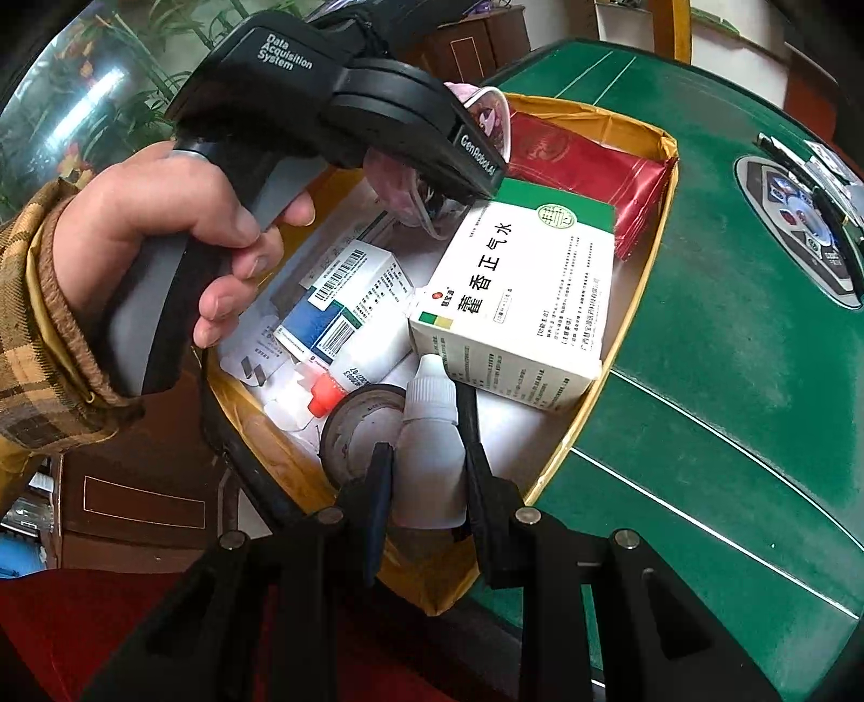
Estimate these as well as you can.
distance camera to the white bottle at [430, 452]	11.0 cm
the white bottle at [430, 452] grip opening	2.3 cm
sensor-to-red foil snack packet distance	17.4 cm
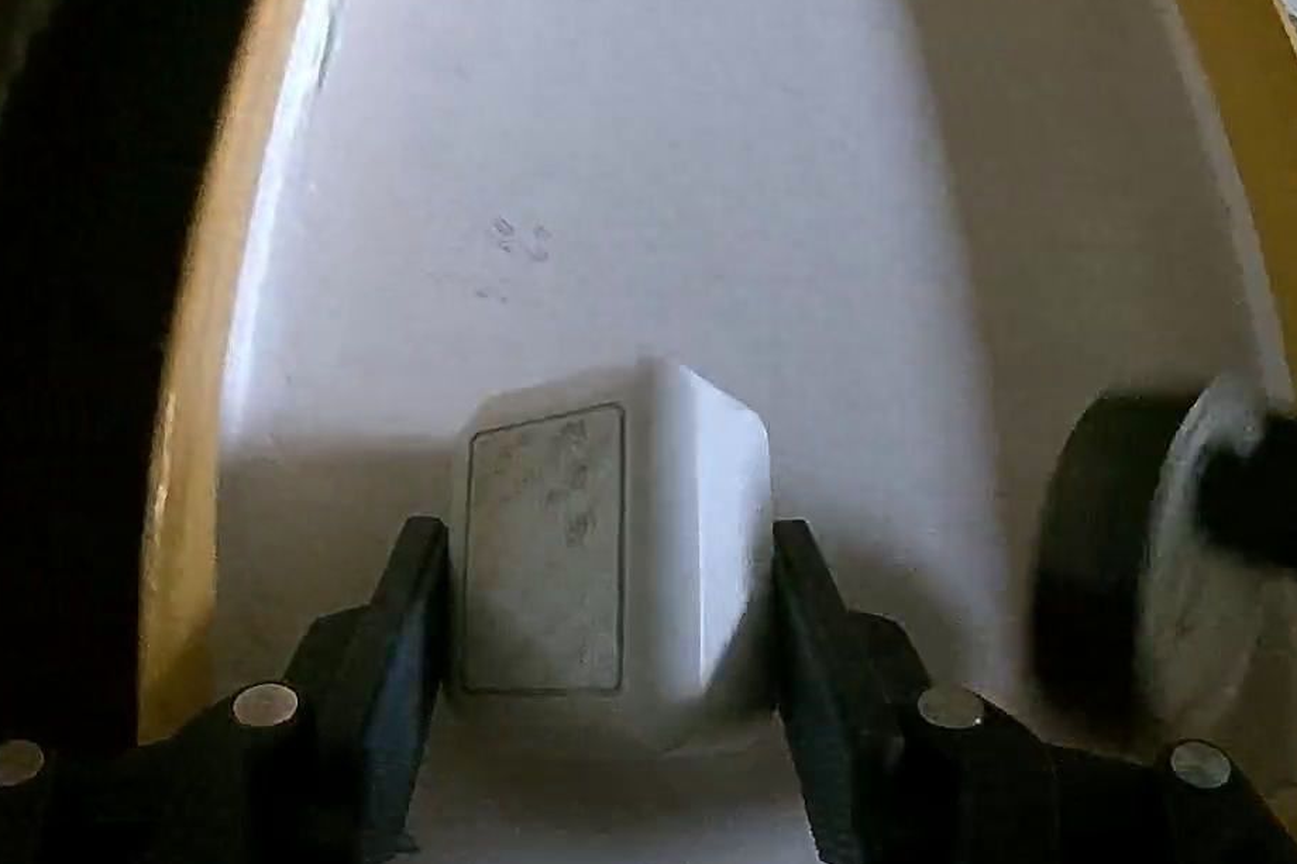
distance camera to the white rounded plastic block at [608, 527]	9.5 cm
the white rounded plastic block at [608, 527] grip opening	3.8 cm
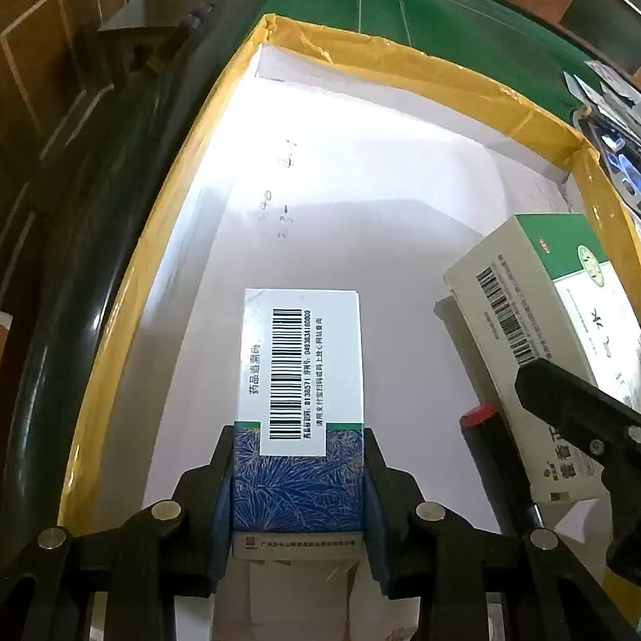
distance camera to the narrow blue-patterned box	10.0 cm
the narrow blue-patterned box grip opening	3.4 cm
